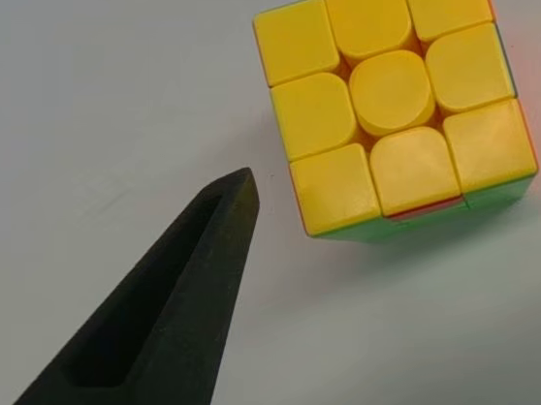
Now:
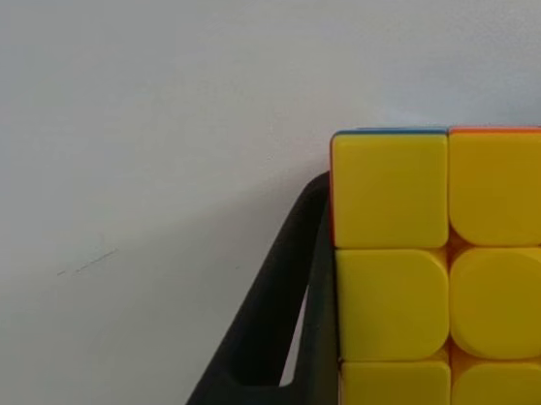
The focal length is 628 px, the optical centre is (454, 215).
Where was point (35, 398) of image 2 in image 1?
[70, 321]
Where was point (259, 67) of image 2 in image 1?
[228, 49]
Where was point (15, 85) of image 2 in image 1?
[62, 85]
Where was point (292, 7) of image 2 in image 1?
[248, 6]
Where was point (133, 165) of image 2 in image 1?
[142, 130]
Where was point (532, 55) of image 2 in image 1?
hidden
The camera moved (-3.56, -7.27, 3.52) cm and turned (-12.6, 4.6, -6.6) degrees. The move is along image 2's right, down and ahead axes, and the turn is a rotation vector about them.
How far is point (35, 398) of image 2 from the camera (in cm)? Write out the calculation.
In image 1: (70, 321)
Lens distortion: too large to triangulate
Depth by eye ≈ 16.1 cm
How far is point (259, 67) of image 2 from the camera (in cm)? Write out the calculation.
In image 1: (228, 49)
Lens distortion: small
With the camera's turn undone = (228, 49) rotated by (12.6, -4.6, 6.6) degrees = (176, -152)
Disparity in y = -152 - 67 = -219 px
Pixels from centre = -152 - 215 = -367 px
Depth = (focal length * move down - pixels from centre * move ahead) / disparity = (628 * (-7.27) - (-367) * 3.52) / (-219) = (-4565.56 - (-1291.84)) / (-219) = -3273.72 / (-219) = 14.9 cm
